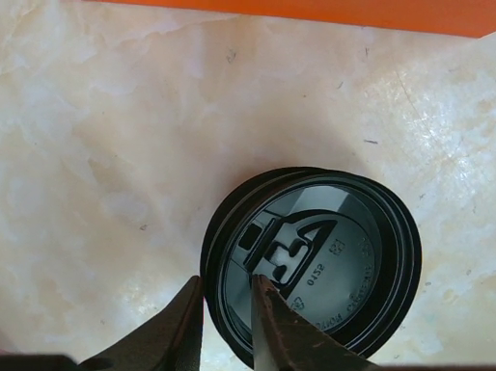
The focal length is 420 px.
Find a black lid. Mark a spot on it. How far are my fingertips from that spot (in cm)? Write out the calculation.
Where the fingertips would meet: pixel (226, 285), depth ≈ 14.9 cm
Black lid: pixel (312, 226), depth ≈ 17.6 cm
Ahead = object depth - fingertip depth = 17.6 - 14.9 = 2.7 cm
Right of the fingertips ≈ 3.6 cm
Down from the fingertips ≈ -2.1 cm
Straight-line distance = √(ahead² + right² + down²) = √(2.7² + 3.6² + (-2.1)²) = 5.0 cm
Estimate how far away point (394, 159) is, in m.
0.215
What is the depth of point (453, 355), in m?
0.238
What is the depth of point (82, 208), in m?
0.232
